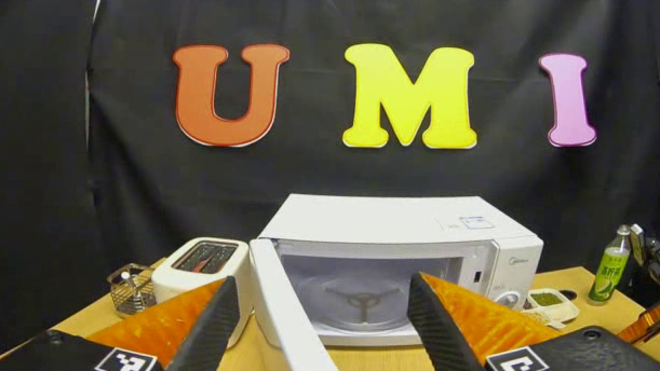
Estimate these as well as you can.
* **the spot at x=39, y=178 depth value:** 67 cm
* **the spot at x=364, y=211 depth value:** 60 cm
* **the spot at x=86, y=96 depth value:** 81 cm
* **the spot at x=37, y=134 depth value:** 65 cm
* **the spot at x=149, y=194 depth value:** 88 cm
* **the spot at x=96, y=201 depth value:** 87 cm
